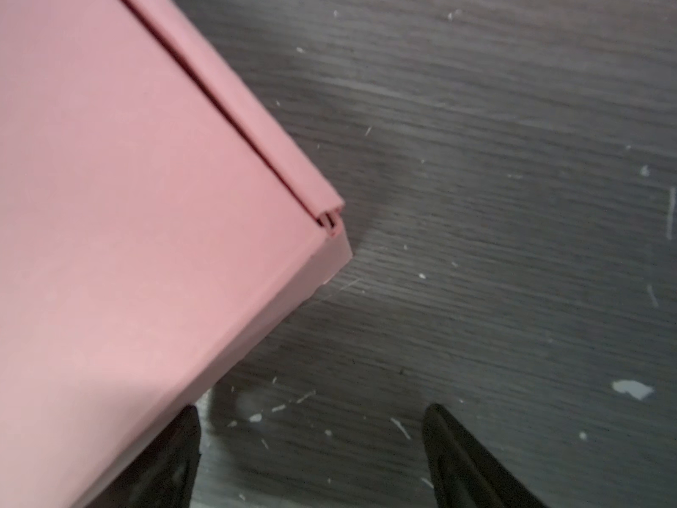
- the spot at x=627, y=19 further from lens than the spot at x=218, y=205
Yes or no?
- Yes
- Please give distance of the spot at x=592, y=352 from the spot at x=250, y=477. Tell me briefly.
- Approximately 126 millimeters.
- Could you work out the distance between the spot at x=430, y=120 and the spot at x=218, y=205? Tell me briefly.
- The distance is about 80 millimeters.
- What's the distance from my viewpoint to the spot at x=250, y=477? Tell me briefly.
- Maybe 99 millimeters.
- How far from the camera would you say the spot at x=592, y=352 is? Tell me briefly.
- The camera is 105 millimeters from the spot at x=592, y=352.
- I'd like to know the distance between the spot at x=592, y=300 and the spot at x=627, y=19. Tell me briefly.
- Close to 90 millimeters.
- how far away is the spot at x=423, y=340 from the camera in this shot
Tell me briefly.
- The depth is 102 millimeters.
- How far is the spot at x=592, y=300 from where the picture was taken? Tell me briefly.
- 105 millimeters, roughly.
